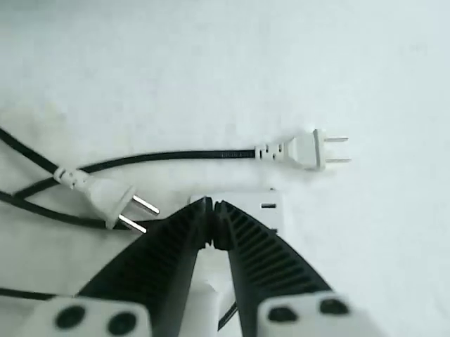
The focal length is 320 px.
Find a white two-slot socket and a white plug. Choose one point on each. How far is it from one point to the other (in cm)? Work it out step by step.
White two-slot socket: at (263, 205), depth: about 15.9 cm
White plug: at (304, 151), depth: about 18.3 cm
Difference across the image: about 3.8 cm
Depth difference = 18.3 - 15.9 = 2.4 cm
Distance = sqrt(difference across the image^2 + depth difference^2) = sqrt(3.8^2 + 2.4^2) = 4.5 cm
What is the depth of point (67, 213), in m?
0.171
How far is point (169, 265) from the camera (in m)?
0.096
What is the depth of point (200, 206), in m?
0.127
